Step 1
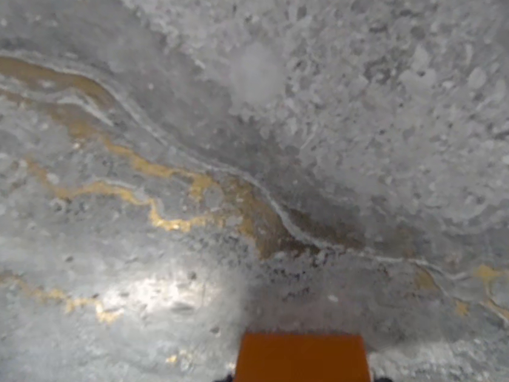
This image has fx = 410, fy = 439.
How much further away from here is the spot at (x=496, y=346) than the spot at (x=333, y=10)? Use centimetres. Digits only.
2.1
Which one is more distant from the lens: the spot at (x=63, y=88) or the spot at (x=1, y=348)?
spot at (x=1, y=348)
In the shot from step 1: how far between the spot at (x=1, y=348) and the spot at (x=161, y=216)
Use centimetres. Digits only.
5.4
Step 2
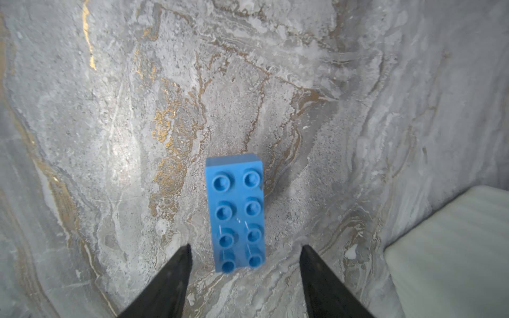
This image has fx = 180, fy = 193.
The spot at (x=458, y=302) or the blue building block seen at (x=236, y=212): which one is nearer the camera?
blue building block seen at (x=236, y=212)
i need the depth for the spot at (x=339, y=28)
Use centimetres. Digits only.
16.6
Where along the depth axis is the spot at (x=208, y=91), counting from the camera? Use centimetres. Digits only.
15.6
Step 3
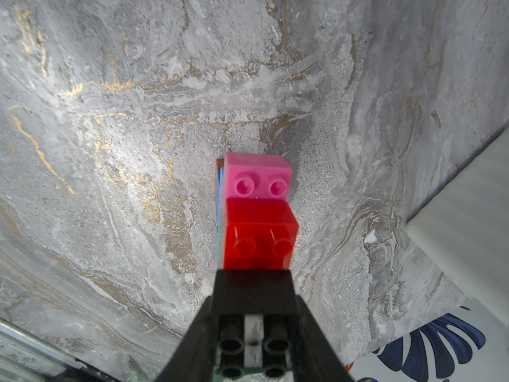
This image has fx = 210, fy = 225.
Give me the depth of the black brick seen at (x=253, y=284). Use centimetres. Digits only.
8.8
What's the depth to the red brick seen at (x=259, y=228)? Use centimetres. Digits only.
9.2
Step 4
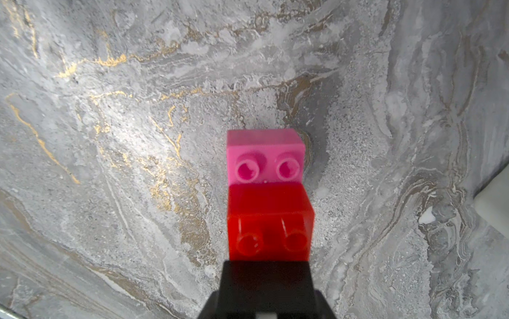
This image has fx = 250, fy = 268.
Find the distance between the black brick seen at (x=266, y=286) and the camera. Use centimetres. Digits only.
8.4
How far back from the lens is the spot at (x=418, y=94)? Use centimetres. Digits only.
19.5
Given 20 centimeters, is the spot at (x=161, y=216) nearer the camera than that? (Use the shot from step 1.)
yes
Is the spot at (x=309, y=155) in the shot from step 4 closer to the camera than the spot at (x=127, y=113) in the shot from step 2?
no
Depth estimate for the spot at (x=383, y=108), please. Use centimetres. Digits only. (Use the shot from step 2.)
19.4
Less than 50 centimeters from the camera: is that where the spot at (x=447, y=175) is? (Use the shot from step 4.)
yes
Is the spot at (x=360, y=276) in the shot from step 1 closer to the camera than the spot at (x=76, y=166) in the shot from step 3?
yes
